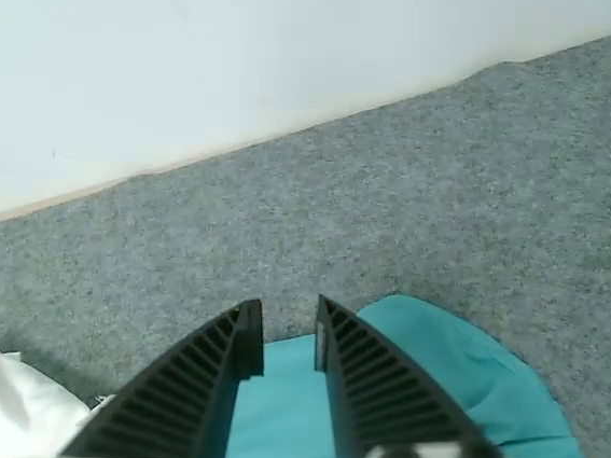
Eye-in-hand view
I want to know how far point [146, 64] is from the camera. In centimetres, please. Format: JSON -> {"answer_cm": 44.2}
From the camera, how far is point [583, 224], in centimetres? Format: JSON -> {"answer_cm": 42.7}
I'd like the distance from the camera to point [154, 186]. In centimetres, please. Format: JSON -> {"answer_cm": 50.4}
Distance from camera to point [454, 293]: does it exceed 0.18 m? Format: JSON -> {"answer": true}
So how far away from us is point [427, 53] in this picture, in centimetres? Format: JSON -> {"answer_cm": 52.0}
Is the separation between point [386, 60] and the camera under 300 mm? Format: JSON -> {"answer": false}
